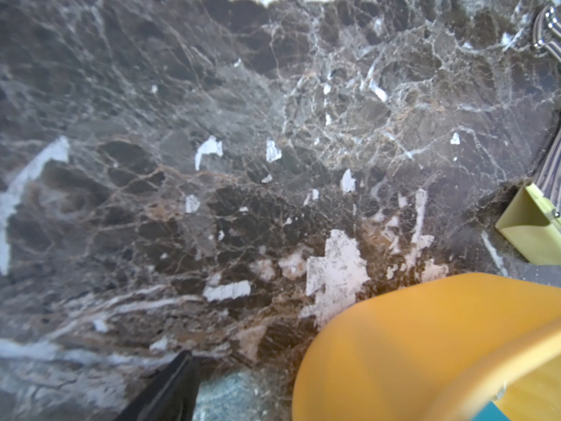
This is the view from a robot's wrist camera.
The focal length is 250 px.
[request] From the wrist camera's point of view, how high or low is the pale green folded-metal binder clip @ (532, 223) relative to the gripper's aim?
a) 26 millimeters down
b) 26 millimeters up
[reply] b) 26 millimeters up
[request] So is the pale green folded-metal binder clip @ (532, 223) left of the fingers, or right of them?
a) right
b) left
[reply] a) right
